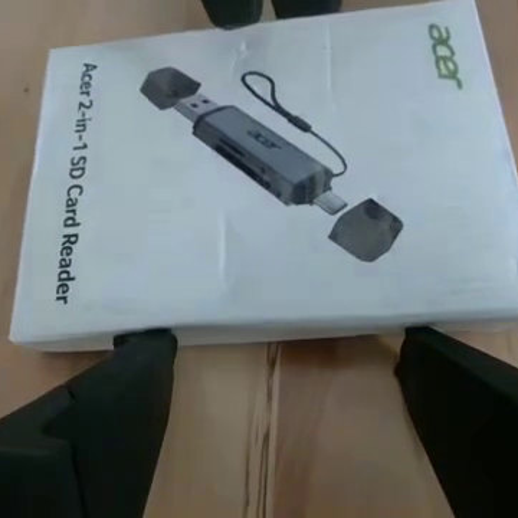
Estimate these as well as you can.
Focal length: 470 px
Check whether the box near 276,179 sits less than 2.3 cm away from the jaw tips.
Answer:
No.
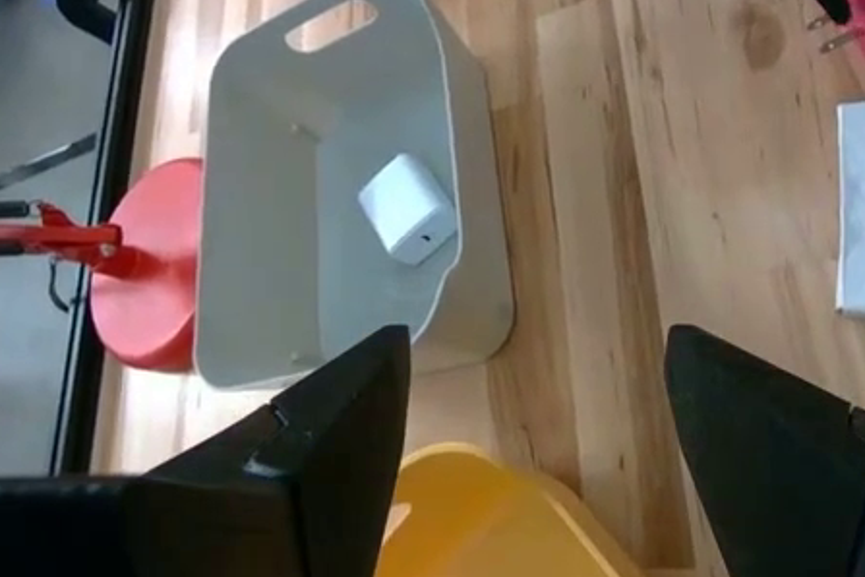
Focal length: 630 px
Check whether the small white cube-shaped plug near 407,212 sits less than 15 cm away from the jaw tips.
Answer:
No.
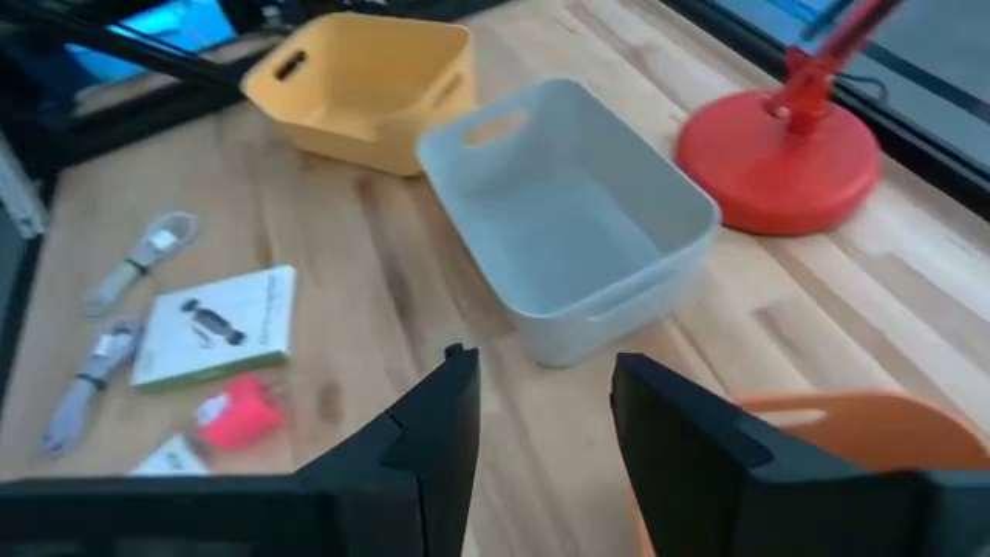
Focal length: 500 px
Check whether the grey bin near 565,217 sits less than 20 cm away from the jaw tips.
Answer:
No.
